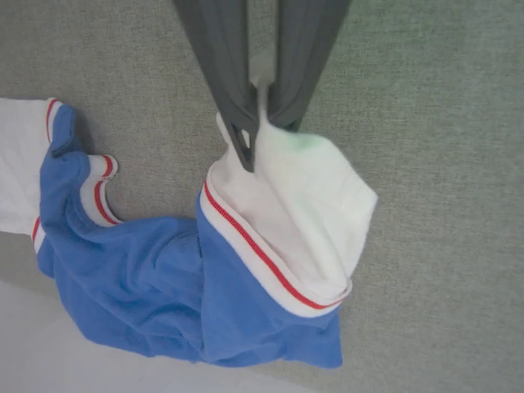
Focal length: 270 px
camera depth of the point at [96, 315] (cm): 20.7
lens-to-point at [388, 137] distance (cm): 13.6
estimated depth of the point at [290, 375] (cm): 25.1
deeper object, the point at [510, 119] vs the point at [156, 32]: point at [156, 32]
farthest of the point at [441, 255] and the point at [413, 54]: point at [441, 255]
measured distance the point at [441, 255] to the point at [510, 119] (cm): 7.5
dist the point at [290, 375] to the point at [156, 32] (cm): 29.6
